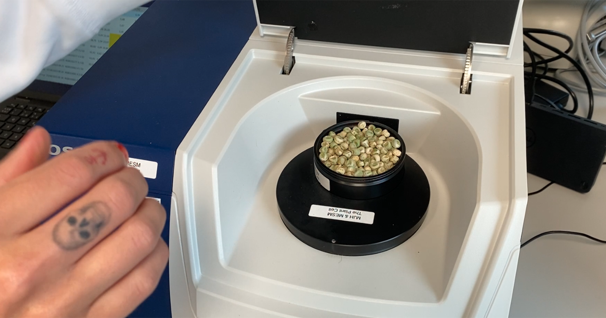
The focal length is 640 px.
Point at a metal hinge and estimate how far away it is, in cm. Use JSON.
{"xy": [467, 72], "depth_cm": 57.3}
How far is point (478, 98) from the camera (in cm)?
56.7
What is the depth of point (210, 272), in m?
0.534
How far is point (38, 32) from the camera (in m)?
0.496
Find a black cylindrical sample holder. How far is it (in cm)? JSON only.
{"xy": [350, 229], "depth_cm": 54.3}
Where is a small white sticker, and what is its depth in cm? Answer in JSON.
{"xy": [342, 214], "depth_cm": 55.4}
